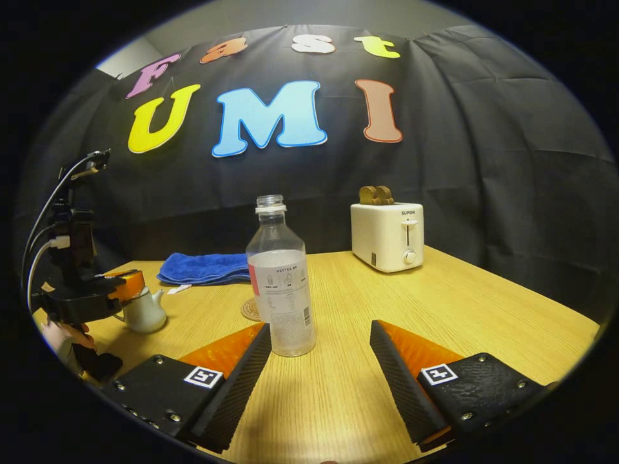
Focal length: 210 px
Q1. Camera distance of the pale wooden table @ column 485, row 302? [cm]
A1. Approximately 21.8 centimeters.

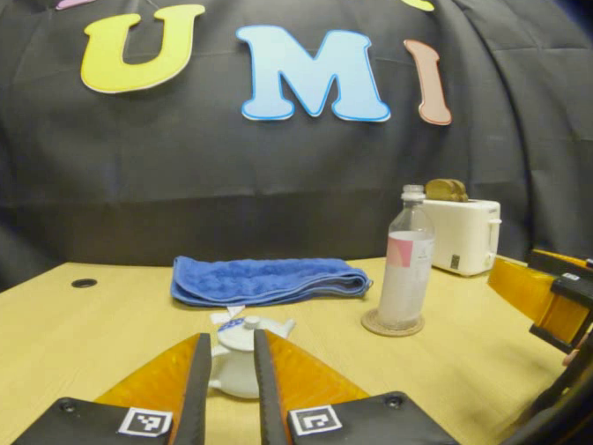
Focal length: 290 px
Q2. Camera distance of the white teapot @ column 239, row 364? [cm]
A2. Approximately 20.6 centimeters.

